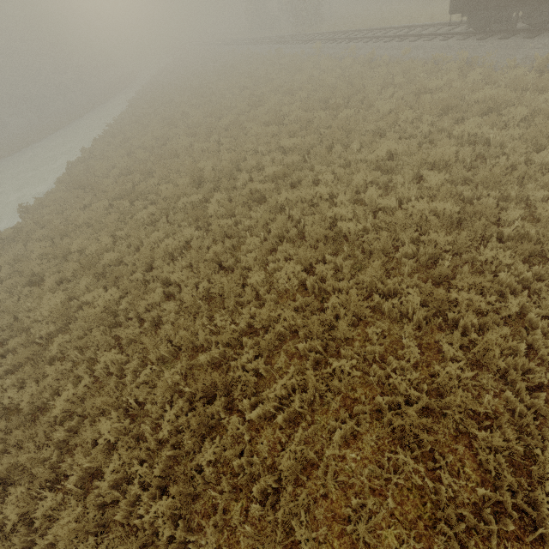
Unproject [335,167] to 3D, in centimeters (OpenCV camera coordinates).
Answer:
(199, -347, 891)

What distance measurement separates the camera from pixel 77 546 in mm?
3977

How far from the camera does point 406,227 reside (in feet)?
21.1

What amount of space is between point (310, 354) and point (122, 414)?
3.88 metres

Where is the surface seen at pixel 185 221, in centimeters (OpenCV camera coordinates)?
(-327, -194, 1012)

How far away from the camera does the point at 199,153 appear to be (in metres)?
13.5

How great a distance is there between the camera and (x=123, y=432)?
5.25 metres

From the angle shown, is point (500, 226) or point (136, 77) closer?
point (500, 226)

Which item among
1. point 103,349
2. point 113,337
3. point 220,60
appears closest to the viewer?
point 103,349

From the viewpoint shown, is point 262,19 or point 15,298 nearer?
point 15,298

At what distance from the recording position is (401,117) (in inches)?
388

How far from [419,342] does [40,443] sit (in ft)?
24.3

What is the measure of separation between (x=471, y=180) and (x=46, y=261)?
1445 centimetres

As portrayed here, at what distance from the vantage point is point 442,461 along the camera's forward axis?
3.71 m

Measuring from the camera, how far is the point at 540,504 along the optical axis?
3199 millimetres

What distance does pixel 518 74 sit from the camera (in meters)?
9.62

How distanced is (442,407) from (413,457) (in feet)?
2.82

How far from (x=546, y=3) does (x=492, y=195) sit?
9.27 metres

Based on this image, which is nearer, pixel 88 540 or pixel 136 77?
pixel 88 540

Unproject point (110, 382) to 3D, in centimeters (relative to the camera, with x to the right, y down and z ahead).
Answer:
(-363, 238, 607)

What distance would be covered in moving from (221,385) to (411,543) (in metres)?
3.41

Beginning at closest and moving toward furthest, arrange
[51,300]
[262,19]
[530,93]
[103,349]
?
1. [103,349]
2. [51,300]
3. [530,93]
4. [262,19]
